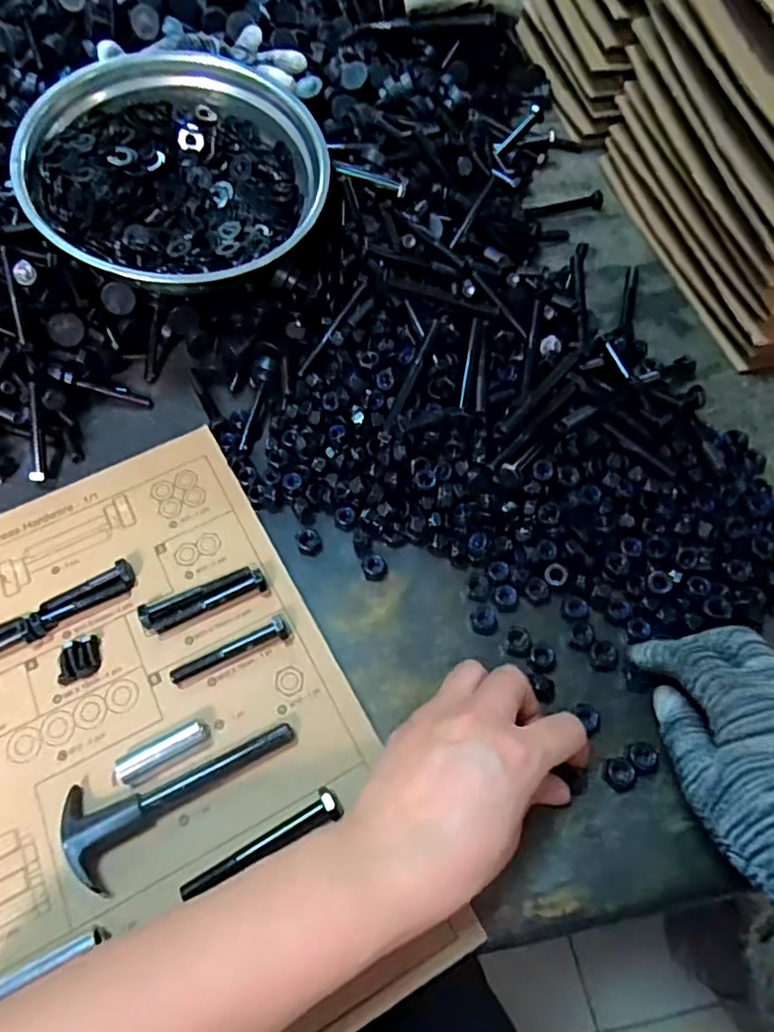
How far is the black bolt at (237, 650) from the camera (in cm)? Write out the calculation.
Edges: (172, 682), (289, 624)
True size ≈ 8.2 cm
Size in pixels = √((289 - 172)² + (682 - 624)²) = 131 px
Focal length ≈ 630 px
Distance from the camera = focal length × true size / size in pixels = 630 × 8.2 / 131 = 39.4 cm
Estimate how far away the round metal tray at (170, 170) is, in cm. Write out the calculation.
Edges: (9, 170), (331, 170)
True size ≈ 24.2 cm
Size in pixels = 331 - 9 = 322 px
Distance from the camera = focal length × true size / size in pixels = 630 × 24.2 / 322 = 47.3 cm
